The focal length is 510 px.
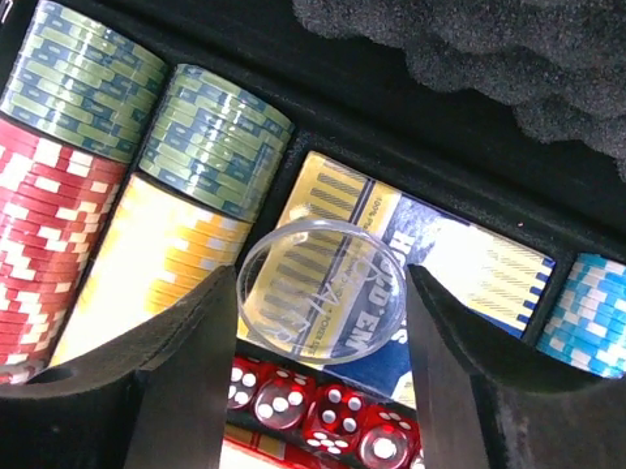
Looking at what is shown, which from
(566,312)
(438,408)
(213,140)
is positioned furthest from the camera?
(566,312)

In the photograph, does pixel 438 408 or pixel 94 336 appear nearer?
pixel 438 408

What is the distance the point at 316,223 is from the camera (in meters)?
0.162

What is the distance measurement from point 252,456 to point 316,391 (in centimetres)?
3.0

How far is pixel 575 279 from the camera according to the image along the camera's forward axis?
0.542 feet

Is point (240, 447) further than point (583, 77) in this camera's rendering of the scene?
Yes

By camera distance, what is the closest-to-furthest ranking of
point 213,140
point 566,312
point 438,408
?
point 438,408 < point 213,140 < point 566,312

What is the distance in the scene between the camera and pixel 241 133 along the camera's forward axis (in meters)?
0.146

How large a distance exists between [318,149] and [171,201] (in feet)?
0.160

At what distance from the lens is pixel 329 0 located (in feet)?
0.437

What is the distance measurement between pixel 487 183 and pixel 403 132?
0.030 metres

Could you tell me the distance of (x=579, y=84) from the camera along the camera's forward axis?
113 mm

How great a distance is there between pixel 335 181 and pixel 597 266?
0.291 feet

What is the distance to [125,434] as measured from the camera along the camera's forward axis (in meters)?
0.074

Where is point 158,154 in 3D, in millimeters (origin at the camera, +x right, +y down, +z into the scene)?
(-44, -23, 148)

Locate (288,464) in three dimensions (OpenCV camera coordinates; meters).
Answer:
(-0.008, 0.077, 0.175)

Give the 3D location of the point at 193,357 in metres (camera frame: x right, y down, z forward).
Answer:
(-0.023, 0.024, 0.104)

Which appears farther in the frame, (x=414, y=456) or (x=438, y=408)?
(x=414, y=456)

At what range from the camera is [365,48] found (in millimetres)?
144

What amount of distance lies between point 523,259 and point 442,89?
0.065 m

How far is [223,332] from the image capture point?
0.127 m

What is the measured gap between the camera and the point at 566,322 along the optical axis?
163mm

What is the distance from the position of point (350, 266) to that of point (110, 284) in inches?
2.83
